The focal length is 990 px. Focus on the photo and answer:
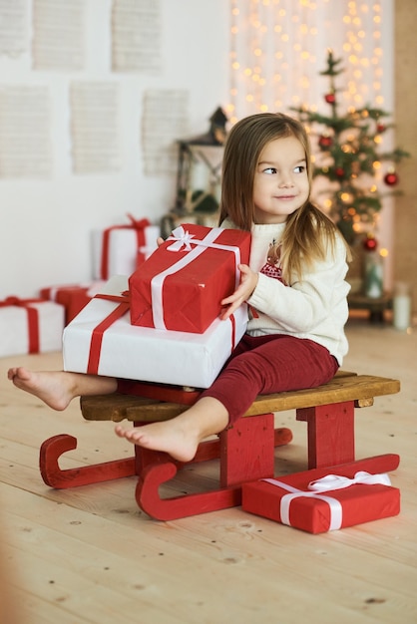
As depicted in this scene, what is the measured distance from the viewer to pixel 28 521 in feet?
6.32

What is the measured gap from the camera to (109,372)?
2.03 m

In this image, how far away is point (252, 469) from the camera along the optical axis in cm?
206

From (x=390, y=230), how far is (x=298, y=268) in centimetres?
284

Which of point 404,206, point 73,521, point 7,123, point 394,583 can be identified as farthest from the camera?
point 404,206

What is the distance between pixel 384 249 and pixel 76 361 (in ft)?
9.66

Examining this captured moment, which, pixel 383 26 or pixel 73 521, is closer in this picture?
pixel 73 521

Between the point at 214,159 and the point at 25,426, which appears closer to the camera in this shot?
the point at 25,426

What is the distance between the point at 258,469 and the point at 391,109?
317 cm

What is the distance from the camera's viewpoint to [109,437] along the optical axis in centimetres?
258

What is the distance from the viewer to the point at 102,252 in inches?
168

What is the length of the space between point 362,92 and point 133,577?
145 inches

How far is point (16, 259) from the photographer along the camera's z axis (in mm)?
4148

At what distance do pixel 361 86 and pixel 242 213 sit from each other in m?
2.82

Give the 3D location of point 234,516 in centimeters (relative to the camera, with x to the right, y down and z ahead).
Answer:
(5, 40, 195)

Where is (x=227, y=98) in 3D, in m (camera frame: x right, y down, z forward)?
(0.09, -1.01, 4.69)

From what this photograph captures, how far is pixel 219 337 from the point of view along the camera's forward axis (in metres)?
2.00

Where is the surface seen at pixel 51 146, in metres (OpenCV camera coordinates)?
(-0.66, -0.70, 4.18)

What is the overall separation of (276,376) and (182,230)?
0.38 metres

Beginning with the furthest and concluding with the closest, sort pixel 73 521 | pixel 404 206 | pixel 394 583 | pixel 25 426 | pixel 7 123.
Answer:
pixel 404 206 → pixel 7 123 → pixel 25 426 → pixel 73 521 → pixel 394 583

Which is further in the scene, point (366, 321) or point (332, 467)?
point (366, 321)

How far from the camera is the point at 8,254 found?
4.12 metres

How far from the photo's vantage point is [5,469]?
90.3 inches
